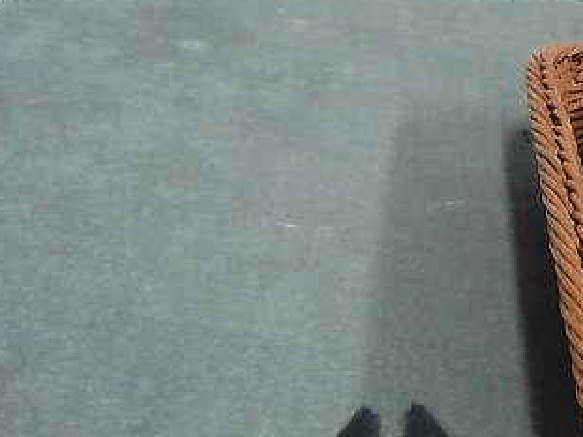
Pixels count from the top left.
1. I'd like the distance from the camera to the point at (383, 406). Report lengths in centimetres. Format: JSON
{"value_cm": 28.3}
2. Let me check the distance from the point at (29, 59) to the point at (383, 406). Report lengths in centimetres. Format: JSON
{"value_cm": 31.9}
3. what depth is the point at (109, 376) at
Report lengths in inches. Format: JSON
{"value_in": 11.4}
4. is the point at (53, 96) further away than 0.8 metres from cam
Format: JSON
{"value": false}
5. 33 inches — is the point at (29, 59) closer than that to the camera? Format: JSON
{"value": true}
